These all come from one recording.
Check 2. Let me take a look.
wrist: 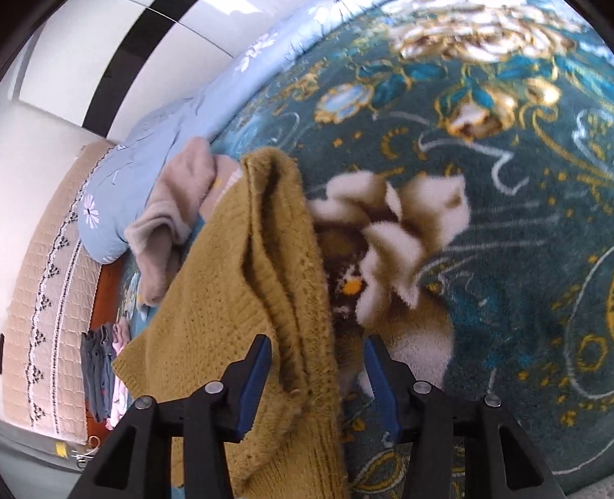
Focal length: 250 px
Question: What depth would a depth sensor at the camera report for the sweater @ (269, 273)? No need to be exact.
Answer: 6 in

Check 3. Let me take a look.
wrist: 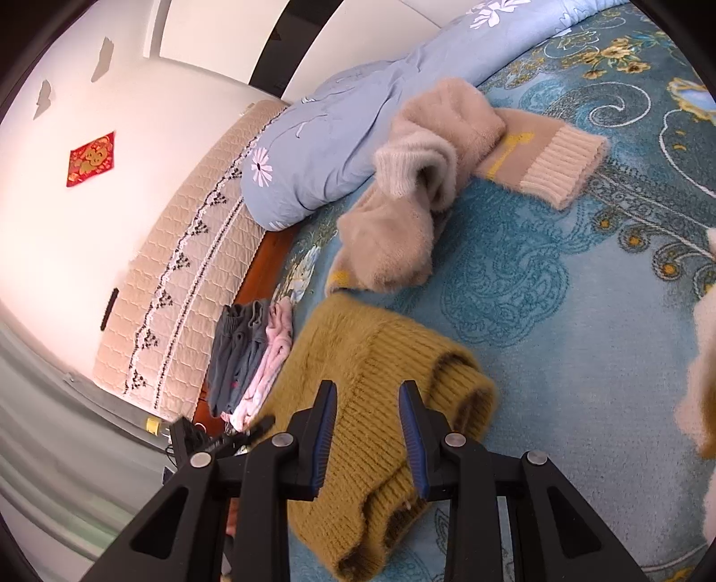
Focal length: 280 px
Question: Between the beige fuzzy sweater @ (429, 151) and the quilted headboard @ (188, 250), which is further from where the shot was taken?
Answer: the quilted headboard

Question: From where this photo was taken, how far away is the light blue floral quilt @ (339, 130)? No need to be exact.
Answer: 25 in

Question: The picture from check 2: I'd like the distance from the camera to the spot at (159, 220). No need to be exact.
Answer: 12 in

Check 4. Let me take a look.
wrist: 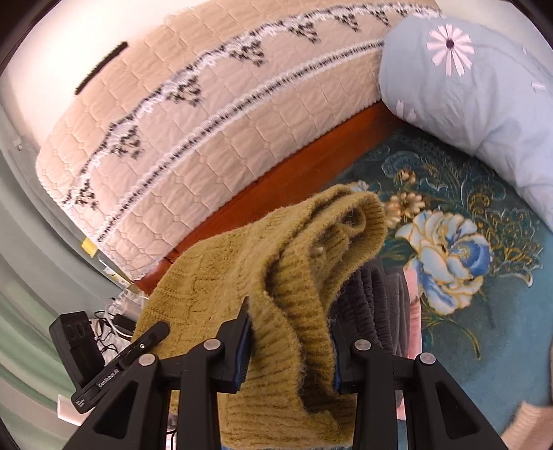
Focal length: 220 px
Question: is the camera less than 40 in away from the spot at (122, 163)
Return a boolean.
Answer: true

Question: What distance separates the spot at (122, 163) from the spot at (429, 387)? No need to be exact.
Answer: 21 in

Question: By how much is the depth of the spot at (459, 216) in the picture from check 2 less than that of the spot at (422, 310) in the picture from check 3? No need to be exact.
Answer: 6 in

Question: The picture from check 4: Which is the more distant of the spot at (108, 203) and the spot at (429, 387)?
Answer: the spot at (108, 203)

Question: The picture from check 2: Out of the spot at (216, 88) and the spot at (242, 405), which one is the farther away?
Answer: the spot at (216, 88)

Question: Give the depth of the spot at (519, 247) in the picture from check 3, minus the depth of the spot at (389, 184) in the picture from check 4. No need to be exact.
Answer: -12 in

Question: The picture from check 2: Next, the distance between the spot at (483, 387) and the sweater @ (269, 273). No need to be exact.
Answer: 5 in

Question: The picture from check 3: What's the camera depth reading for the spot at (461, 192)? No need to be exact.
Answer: 11 in

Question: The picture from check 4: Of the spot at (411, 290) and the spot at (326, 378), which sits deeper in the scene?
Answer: the spot at (411, 290)

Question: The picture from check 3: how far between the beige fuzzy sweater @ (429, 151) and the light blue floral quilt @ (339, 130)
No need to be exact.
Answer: 24 in

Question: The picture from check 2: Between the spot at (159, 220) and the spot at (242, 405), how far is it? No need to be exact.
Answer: 12 in

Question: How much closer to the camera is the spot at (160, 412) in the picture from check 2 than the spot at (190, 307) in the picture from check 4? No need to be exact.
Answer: 6 in

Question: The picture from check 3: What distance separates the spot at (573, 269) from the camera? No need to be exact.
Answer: 5 in

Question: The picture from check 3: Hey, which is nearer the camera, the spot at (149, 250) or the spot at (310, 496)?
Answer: the spot at (310, 496)

